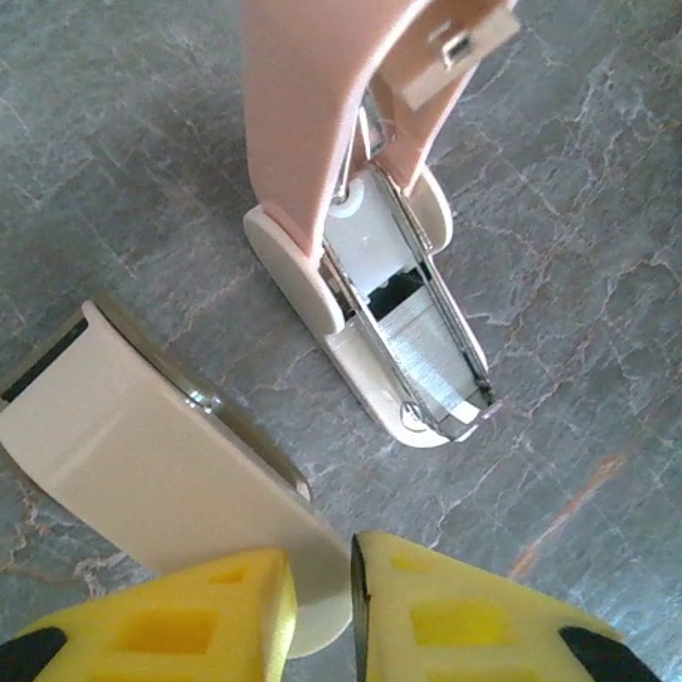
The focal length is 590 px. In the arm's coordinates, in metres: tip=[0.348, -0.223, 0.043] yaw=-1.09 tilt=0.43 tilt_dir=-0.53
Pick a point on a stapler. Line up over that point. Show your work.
Stapler: pixel (396, 308)
Going straight down, the gripper lands at: (313, 564)
Error right in the image ≈ 0.022 m
Error up in the image ≈ 0.038 m
Image right, in the arm's axes = (cos(yaw), sin(yaw)) = (cos(-1.09), sin(-1.09)) = (0.462, -0.887)
Image up, in the arm's axes = (-sin(yaw), cos(yaw)) = (0.887, 0.462)
Move = error right × image right + error up × image up = 0.022 × (0.462, -0.887) + 0.038 × (0.887, 0.462) = (0.044, -0.002) m
New position = tip + move = (0.348, -0.223) + (0.044, -0.002) = (0.392, -0.225) m
Length of the move = √(0.044² + (-0.002)²) = 0.044 m
Lined up before the move (within 0.02 m)? 0.044 ≥ 0.02, so no
